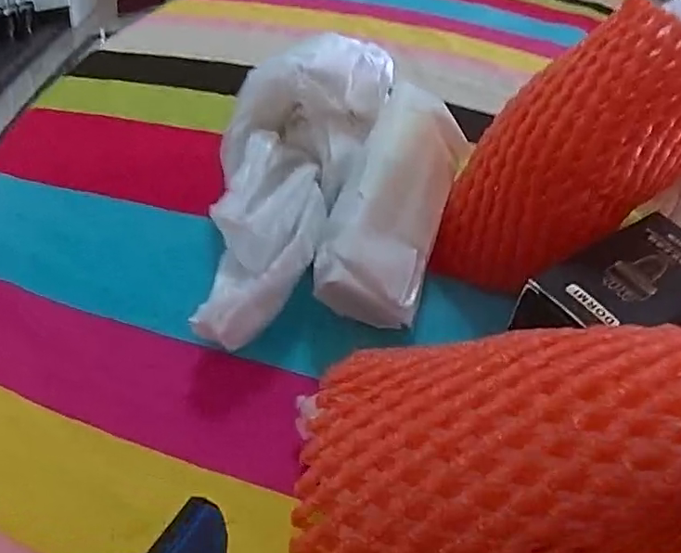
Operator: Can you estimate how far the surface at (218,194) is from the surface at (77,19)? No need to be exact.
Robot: Straight-line distance, the surface at (77,19) to the surface at (218,194): 3098 mm.
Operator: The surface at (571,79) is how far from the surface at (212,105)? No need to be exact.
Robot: The direct distance between the surface at (212,105) and the surface at (571,79) works out to 213 mm.
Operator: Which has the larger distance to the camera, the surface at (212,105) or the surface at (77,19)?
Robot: Of the two, the surface at (212,105) and the surface at (77,19), the farther is the surface at (77,19).
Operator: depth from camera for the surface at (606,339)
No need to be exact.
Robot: The range from the camera to the surface at (606,339) is 112 mm.
